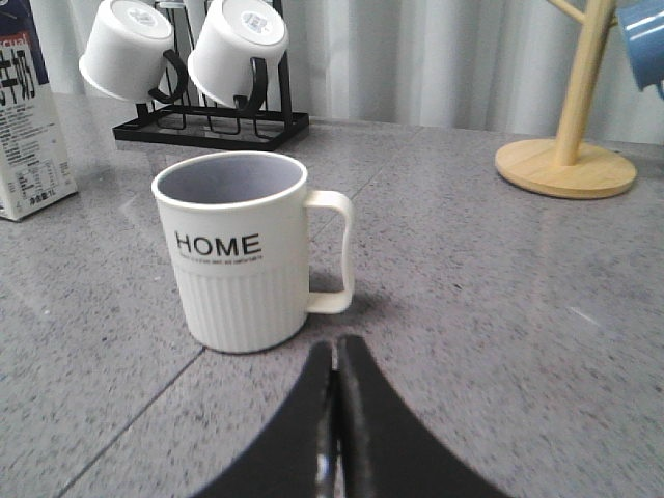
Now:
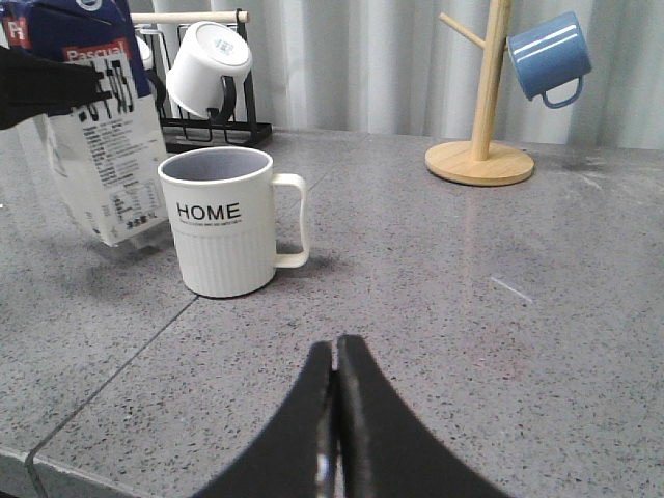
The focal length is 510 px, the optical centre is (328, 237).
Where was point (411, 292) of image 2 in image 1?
[492, 356]
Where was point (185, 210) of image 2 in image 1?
[186, 241]
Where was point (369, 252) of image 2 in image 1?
[430, 290]
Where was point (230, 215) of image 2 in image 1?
[247, 250]
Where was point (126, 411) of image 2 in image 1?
out of view
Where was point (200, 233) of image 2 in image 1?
[207, 273]
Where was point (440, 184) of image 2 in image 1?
[516, 194]
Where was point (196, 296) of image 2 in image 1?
[202, 348]
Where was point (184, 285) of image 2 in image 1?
[188, 331]
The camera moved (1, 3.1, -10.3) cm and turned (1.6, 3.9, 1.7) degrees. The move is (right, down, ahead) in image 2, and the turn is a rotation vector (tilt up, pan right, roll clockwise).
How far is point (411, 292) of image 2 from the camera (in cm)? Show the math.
Same point in image 1: (492, 356)
Lens distortion: small
With the camera's turn undone = (492, 356) rotated by (-1.6, -3.9, -1.7) degrees = (459, 364)
Disparity in y = 364 - 292 = 72 px
Pixels from centre = 364 - 237 = 127 px
Depth = (focal length × move down - pixels from centre × move ahead) / disparity = (510 × 3.1 - 127 × (-10.3)) / 72 = (1581 - (-1308.1)) / 72 = 2889.1 / 72 = 40.1 cm
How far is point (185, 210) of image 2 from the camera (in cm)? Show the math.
Same point in image 1: (186, 241)
Lens distortion: small
With the camera's turn undone = (186, 241) rotated by (-1.6, -3.9, -1.7) degrees = (148, 260)
Disparity in y = 260 - 210 = 50 px
Pixels from centre = 260 - 237 = 23 px
Depth = (focal length × move down - pixels from centre × move ahead) / disparity = (510 × 3.1 - 23 × (-10.3)) / 50 = (1581 - (-236.9)) / 50 = 1817.9 / 50 = 36.4 cm
